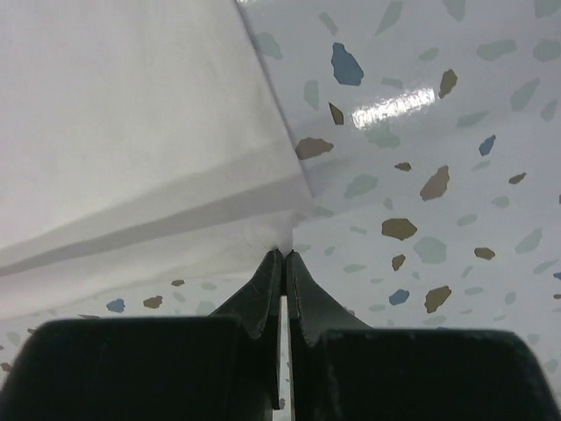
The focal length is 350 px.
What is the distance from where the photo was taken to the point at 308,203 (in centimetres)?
20.5

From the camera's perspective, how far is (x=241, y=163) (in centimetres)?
19.3

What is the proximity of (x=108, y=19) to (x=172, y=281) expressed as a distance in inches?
6.51

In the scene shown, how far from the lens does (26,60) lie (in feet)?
0.565

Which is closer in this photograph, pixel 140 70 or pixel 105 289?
pixel 140 70

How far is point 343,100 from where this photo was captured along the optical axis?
17.2cm

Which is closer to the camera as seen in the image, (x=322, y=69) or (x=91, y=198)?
(x=322, y=69)

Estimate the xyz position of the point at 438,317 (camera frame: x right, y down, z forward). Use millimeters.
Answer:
(108, 72, 246)

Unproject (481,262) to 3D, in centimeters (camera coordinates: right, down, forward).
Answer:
(12.4, 3.0, 21.8)

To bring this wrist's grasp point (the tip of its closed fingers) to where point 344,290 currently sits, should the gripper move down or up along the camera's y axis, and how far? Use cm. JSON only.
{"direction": "down", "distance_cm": 3.4}

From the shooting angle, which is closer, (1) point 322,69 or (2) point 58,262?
(1) point 322,69

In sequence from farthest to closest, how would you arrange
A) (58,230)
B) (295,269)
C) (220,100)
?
(58,230)
(220,100)
(295,269)

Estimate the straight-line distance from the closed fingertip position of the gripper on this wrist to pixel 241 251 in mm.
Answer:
81

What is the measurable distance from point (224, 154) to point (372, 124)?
8.1cm

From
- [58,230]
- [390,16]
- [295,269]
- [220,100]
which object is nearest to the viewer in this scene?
[295,269]

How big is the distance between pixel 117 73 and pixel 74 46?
22 mm

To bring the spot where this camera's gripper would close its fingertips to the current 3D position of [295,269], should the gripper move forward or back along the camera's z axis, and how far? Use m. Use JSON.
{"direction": "back", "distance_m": 0.033}

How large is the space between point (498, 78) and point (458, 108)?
21 mm

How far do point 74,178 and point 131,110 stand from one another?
63 millimetres

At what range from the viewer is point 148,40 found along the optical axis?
0.162 metres

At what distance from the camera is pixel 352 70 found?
0.539 feet

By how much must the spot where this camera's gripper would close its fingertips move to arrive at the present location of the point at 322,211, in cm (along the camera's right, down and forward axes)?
(2.2, -2.0, 5.8)

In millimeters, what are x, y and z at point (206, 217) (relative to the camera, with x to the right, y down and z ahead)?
(-51, 1, 215)

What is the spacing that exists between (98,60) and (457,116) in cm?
18.1

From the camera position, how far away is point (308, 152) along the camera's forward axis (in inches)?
7.39

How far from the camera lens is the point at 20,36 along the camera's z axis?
6.55 inches

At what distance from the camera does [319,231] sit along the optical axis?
0.215 metres
